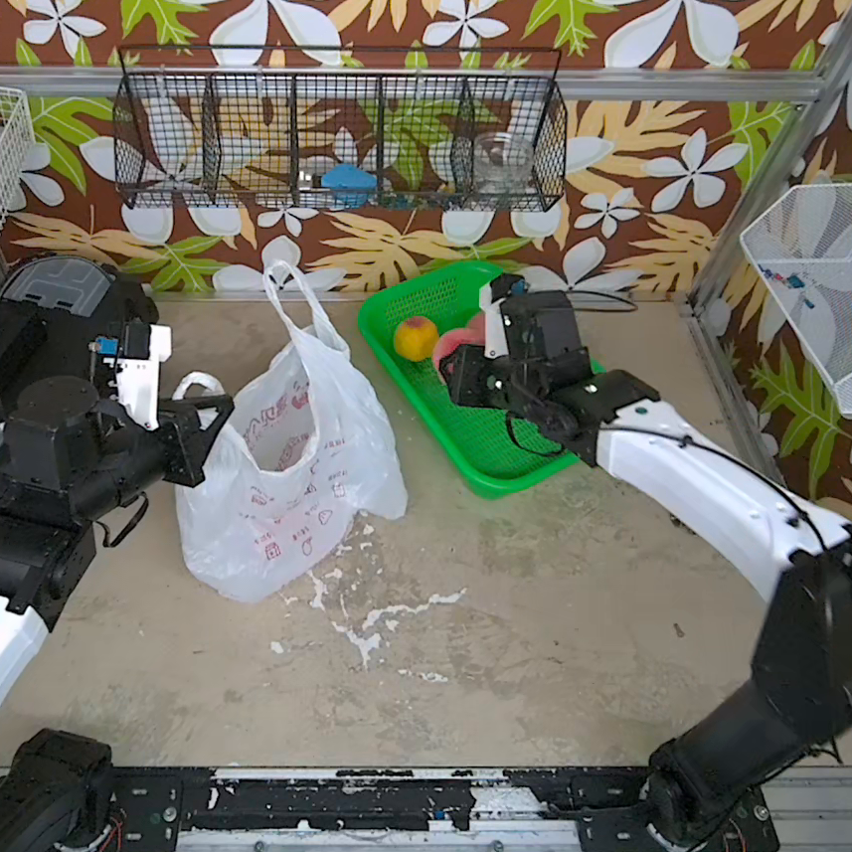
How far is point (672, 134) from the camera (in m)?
1.03
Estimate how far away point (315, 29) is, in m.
0.91
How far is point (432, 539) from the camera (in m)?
0.96
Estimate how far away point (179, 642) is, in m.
0.87
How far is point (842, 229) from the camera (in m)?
0.94
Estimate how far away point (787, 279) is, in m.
0.91
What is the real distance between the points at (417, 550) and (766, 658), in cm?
49.0
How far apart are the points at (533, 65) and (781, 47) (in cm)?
31.7
